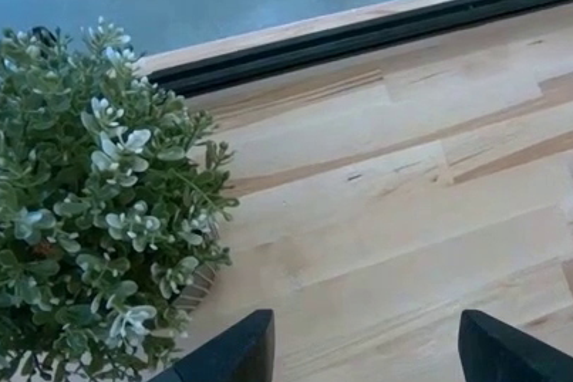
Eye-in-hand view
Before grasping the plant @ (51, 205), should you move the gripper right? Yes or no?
no
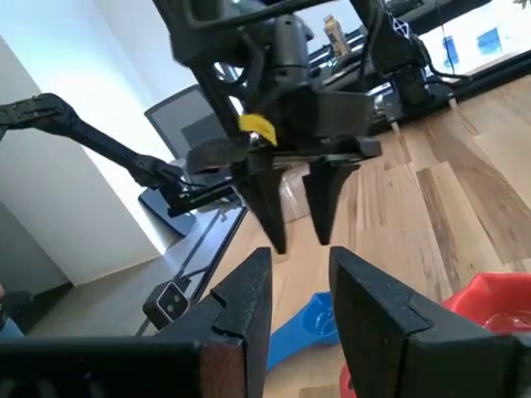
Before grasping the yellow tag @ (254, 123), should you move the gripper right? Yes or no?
no
